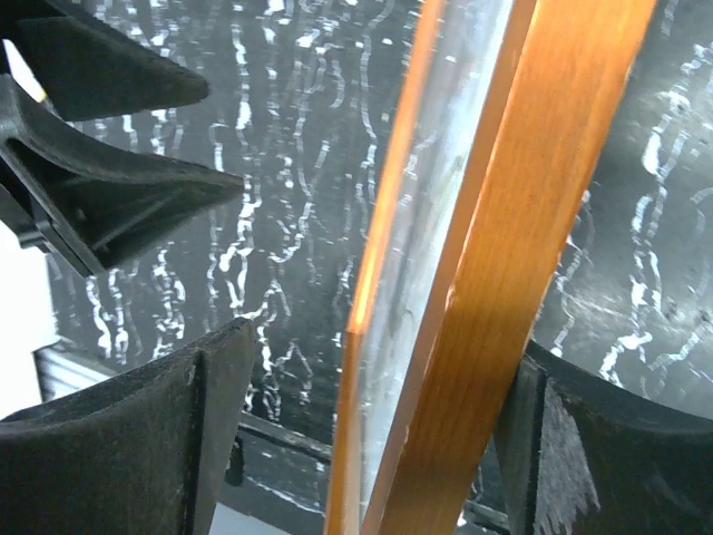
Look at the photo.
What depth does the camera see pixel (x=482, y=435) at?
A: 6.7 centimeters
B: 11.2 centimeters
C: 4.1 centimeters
B
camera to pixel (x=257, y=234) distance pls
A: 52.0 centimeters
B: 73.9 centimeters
A
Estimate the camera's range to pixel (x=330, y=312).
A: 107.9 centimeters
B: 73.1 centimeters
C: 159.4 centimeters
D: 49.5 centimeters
D
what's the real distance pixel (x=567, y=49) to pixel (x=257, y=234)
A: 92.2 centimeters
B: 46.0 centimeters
B
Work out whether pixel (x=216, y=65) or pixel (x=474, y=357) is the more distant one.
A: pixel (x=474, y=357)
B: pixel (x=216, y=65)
B
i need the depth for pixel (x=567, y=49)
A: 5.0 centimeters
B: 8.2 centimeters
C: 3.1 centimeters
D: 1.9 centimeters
B
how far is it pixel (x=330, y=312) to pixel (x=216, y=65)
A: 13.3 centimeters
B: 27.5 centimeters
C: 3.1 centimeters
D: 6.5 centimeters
B
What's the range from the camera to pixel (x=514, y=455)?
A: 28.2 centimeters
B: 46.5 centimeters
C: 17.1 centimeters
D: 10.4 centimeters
D
